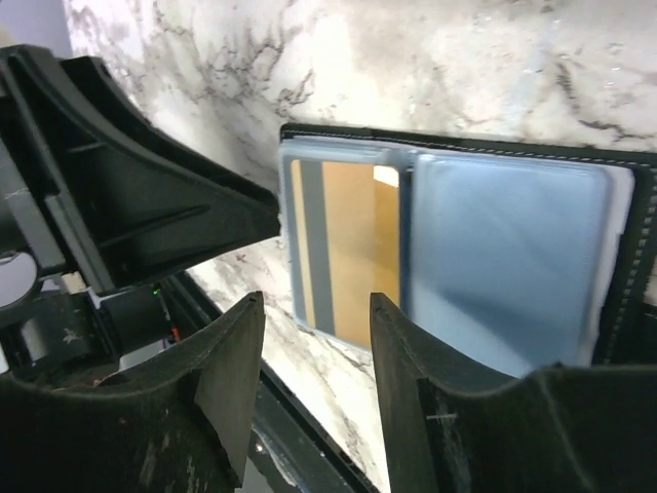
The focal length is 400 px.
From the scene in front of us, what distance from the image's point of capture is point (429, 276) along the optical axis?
0.157 m

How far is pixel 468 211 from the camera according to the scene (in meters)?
0.137

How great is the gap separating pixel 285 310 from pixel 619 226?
198 millimetres

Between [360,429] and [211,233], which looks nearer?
[211,233]

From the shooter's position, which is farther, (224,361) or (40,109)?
(40,109)

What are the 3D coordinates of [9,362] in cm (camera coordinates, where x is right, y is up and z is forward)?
(-26.6, -9.3, 32.9)

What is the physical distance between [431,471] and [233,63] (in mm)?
227

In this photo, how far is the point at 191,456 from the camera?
7.3cm

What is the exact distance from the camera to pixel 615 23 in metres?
0.100

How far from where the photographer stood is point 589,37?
0.105 metres

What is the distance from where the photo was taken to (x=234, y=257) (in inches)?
11.81

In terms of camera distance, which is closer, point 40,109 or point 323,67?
point 40,109

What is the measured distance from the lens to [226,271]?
319mm

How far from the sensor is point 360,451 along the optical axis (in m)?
0.250

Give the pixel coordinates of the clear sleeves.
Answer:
(503, 267)

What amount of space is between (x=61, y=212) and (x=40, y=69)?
5.3cm

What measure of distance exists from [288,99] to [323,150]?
0.167 ft

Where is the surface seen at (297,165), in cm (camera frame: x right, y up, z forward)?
(-1.5, 3.6, 17.5)
